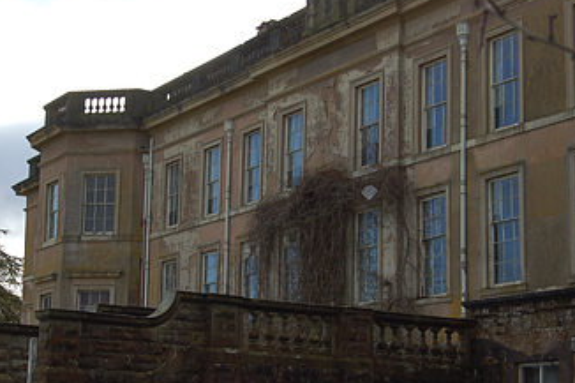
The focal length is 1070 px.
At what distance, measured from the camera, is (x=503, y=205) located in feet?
68.2

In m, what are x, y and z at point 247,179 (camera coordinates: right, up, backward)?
(-1.04, 0.32, -27.89)

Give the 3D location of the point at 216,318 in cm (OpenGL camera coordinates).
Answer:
(-114, -203, -1699)

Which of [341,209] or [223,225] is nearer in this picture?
[341,209]

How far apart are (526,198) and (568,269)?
171cm

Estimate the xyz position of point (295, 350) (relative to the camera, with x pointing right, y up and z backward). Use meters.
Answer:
(0.13, -2.61, -17.60)

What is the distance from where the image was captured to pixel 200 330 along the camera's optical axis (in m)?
16.9

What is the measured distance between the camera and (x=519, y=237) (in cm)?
2024

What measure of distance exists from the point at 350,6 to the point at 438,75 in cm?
349

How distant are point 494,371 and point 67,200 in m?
16.7

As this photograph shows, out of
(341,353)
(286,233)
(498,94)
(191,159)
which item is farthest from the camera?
(191,159)

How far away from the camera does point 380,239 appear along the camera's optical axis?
23.3 metres

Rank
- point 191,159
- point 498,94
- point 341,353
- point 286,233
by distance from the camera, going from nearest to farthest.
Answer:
point 341,353 < point 498,94 < point 286,233 < point 191,159

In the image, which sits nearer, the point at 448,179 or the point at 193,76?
the point at 448,179

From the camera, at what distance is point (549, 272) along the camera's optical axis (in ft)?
63.7

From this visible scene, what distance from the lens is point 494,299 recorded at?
764 inches

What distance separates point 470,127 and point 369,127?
3212 millimetres

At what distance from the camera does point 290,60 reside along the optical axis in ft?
86.9

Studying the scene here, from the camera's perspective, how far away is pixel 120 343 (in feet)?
52.9

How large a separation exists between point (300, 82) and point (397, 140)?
160 inches

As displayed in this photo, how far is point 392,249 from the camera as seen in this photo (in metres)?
22.9

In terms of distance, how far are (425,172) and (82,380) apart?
31.4 ft

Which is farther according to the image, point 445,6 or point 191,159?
point 191,159
